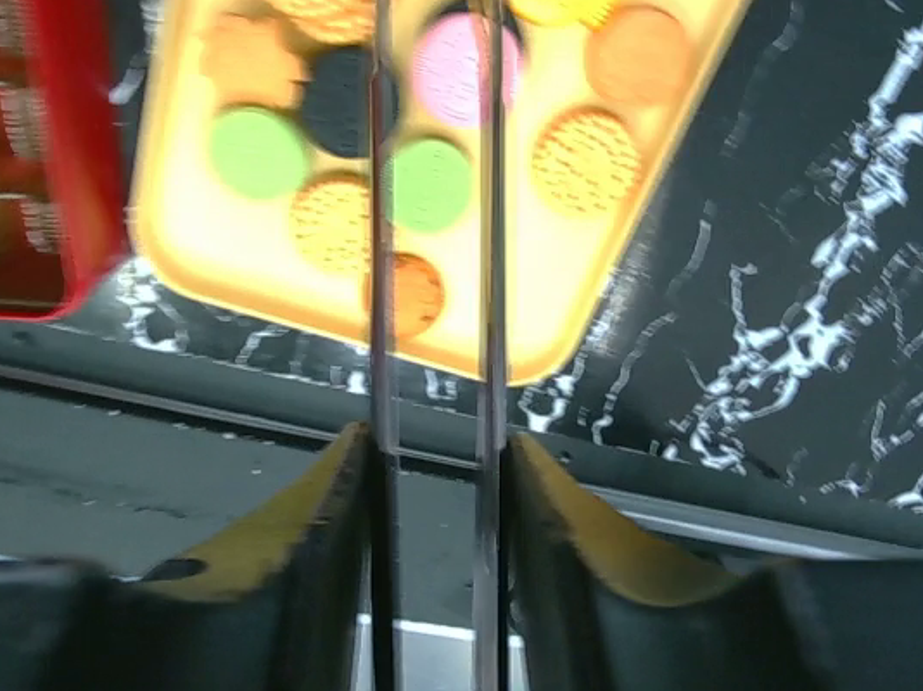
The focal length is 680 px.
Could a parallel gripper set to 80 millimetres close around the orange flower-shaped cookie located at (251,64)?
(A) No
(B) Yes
B
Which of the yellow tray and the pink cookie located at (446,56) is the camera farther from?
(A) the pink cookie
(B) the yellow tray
B
